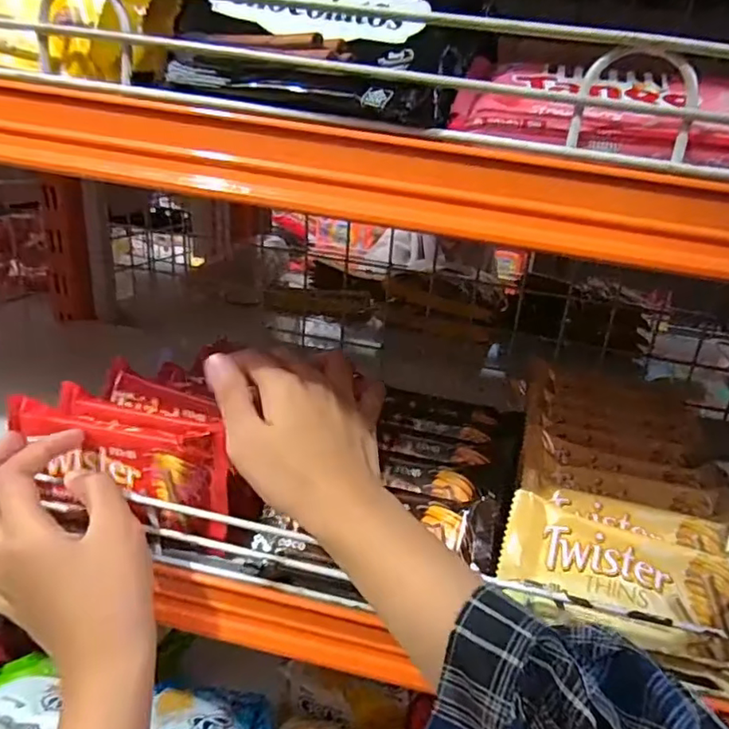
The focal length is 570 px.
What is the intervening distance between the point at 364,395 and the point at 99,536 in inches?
6.49

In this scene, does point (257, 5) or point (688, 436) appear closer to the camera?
point (257, 5)

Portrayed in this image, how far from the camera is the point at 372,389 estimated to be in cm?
37.8

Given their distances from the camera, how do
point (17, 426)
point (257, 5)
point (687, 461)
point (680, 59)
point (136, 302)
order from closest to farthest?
point (680, 59) < point (257, 5) < point (17, 426) < point (687, 461) < point (136, 302)

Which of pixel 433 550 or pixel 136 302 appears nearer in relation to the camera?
pixel 433 550

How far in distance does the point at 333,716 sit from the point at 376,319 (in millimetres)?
524

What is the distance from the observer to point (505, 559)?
325mm

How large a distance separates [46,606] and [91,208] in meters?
0.545

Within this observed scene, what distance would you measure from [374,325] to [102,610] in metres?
0.620

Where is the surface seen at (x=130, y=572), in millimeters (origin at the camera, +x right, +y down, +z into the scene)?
(-119, 108, 309)

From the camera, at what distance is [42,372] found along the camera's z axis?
780mm

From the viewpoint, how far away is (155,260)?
2.515 ft

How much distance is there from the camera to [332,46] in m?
0.251

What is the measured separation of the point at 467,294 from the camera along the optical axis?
813 mm

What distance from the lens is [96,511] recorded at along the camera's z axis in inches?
12.62

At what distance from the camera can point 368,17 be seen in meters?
0.252

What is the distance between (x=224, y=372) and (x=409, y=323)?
1.794ft

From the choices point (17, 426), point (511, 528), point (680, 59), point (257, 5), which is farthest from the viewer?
point (17, 426)

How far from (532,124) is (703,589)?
0.258m

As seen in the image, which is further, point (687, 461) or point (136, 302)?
point (136, 302)

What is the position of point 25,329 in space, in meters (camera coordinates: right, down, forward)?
(-0.438, -0.045, 0.802)

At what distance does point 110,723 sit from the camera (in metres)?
0.275

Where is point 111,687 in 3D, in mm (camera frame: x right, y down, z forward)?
(-118, 153, 282)
